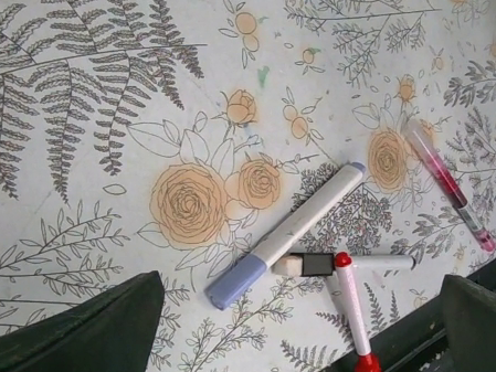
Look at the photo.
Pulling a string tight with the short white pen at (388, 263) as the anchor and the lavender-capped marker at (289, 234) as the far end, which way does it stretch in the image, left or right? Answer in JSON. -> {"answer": "left"}
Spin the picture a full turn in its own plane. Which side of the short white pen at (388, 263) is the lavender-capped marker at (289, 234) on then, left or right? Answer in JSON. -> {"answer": "left"}
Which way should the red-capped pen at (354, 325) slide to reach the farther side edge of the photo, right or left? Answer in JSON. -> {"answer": "left"}
